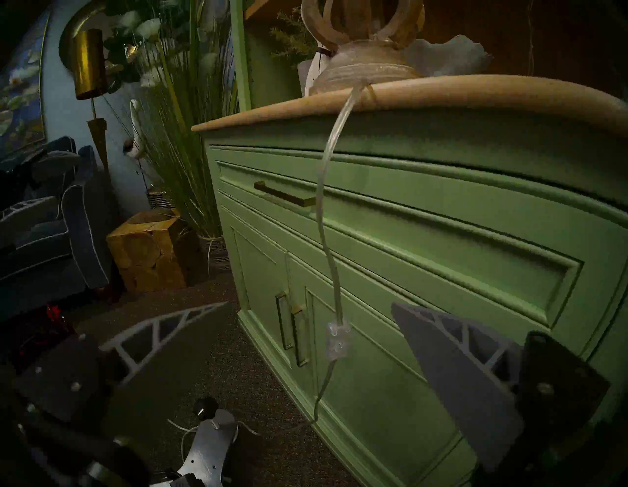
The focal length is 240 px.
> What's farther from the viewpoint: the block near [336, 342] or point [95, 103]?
point [95, 103]
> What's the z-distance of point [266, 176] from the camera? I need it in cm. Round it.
42 centimeters
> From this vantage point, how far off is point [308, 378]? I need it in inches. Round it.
22 inches
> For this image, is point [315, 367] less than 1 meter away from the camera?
yes
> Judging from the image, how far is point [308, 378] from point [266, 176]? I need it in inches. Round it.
19 inches
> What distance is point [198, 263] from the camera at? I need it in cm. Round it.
135 centimeters
